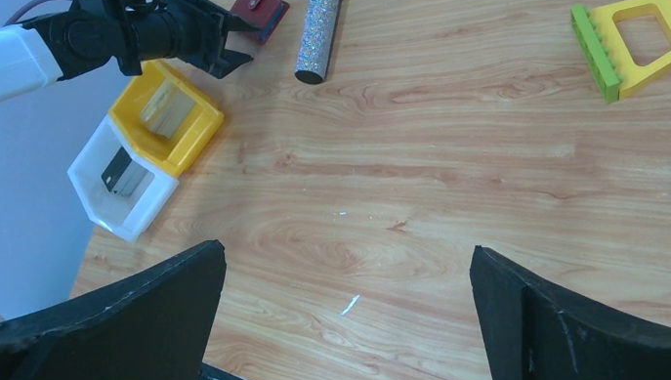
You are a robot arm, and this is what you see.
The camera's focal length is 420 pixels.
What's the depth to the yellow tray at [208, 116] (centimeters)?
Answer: 62.5 cm
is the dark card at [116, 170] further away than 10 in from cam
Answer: yes
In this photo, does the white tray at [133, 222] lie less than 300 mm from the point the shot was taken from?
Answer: no
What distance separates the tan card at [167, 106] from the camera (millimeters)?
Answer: 697 mm
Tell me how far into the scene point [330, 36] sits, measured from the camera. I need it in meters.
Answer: 0.576 m
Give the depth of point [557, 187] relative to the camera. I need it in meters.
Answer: 0.370 m
